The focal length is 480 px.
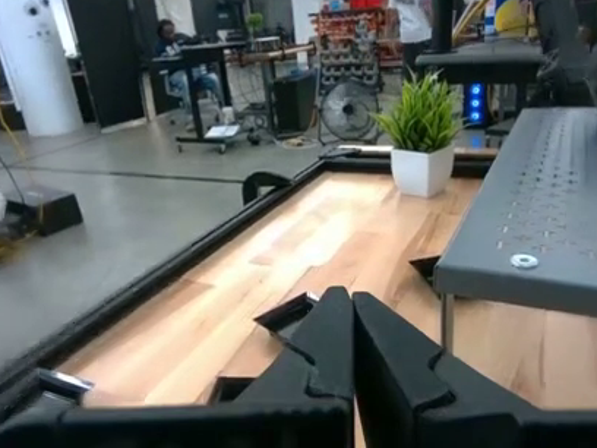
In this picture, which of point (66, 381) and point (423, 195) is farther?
point (423, 195)

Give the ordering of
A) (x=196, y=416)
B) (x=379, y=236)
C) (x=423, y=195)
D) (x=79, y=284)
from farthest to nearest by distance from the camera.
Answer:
(x=79, y=284)
(x=423, y=195)
(x=379, y=236)
(x=196, y=416)

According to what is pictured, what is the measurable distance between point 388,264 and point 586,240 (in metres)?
0.33

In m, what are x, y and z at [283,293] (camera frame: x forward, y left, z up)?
(0.475, 0.015, -0.070)

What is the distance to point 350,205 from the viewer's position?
2.191 ft

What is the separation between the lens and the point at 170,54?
4.36 meters

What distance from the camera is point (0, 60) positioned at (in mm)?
4317

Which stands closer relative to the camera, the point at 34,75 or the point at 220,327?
the point at 220,327

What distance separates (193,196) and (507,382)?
2834 millimetres

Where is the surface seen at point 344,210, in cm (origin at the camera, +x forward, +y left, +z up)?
(65.4, -6.4, 1.9)

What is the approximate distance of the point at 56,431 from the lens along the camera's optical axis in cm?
3.6

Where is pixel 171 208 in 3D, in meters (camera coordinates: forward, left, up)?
(2.902, 0.767, 0.092)

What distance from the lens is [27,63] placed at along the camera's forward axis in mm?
4436

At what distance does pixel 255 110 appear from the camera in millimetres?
4463

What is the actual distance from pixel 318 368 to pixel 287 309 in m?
0.36

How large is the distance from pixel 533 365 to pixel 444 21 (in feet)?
3.26

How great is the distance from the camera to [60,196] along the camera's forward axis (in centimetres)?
296.8

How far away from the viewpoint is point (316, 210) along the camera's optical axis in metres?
0.67

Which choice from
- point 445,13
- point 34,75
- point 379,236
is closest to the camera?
point 379,236

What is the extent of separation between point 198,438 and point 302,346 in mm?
41

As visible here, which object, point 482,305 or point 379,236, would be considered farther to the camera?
point 379,236

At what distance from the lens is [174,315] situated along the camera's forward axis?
459mm

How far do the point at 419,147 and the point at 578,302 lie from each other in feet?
1.79
